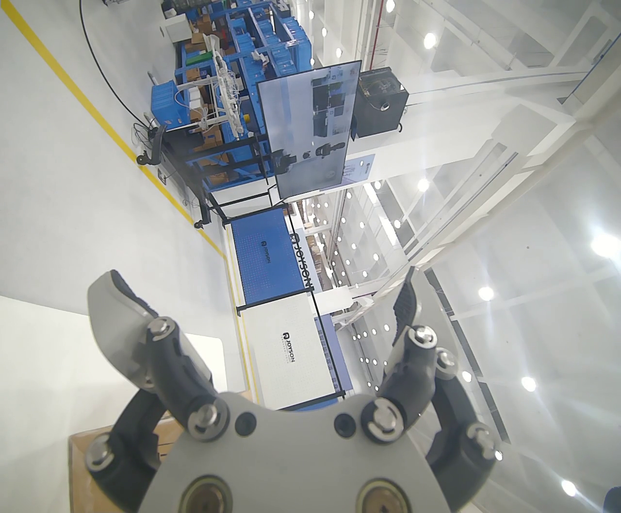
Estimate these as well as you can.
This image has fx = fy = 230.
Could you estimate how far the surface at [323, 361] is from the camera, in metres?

roughly 2.975 m

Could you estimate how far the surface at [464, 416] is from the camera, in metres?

roughly 0.066 m

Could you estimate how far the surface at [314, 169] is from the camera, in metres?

roughly 2.601 m

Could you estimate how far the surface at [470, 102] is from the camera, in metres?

roughly 3.004 m

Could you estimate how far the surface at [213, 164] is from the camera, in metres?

roughly 2.633 m

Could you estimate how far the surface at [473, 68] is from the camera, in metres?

roughly 3.169 m

